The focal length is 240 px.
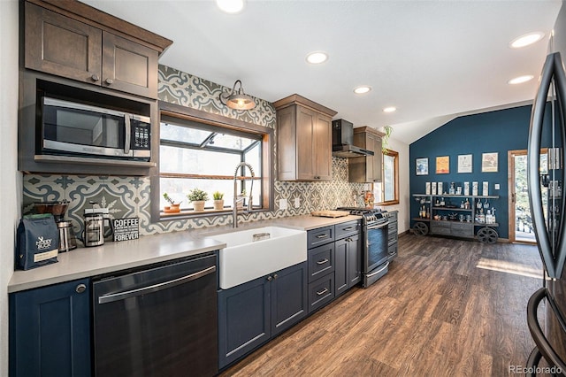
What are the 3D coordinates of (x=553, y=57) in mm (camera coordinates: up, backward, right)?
(413, -775, 856)

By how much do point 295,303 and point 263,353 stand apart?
0.49 metres

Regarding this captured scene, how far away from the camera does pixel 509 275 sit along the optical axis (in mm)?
3584

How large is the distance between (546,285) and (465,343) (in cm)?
161

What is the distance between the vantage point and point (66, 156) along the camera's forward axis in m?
1.36

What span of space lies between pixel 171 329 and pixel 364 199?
12.9 feet

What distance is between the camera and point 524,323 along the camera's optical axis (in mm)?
2344

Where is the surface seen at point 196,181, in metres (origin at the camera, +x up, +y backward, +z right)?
(0.07, -2.52, -0.89)

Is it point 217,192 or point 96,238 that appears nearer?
point 96,238

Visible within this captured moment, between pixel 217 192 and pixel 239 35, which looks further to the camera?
pixel 217 192

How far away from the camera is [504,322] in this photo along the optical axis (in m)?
2.36

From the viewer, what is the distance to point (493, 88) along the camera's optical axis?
2674 mm

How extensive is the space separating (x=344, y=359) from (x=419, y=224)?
5674mm

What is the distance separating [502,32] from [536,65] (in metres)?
0.85

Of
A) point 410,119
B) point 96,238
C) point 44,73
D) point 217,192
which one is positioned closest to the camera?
point 44,73

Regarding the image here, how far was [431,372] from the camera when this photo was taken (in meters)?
1.74

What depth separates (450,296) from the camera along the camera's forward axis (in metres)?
2.95

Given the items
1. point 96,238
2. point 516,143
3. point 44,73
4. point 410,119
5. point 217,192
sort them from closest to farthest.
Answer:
point 44,73 < point 96,238 < point 217,192 < point 410,119 < point 516,143

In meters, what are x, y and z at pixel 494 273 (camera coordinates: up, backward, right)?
(-1.28, -3.72, 3.22)

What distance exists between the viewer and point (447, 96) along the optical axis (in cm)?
288

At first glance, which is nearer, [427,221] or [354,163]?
[354,163]

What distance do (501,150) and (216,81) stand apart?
264 inches

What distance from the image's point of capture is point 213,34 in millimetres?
1712
